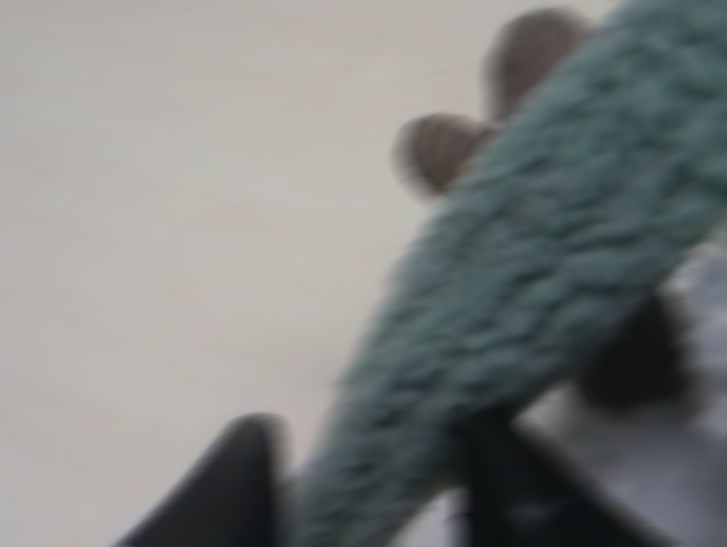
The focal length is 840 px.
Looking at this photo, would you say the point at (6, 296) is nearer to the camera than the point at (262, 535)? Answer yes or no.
No.

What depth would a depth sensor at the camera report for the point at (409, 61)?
About 32.9 centimetres.

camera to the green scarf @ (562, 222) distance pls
About 9.2 centimetres.

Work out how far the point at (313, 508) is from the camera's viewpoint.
About 11.9 centimetres.

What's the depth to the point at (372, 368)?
About 10.9 centimetres.

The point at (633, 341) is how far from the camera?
About 11.6 centimetres.

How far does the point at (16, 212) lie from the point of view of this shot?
About 31.0 centimetres.

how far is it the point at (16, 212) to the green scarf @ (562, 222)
About 26.5 centimetres.

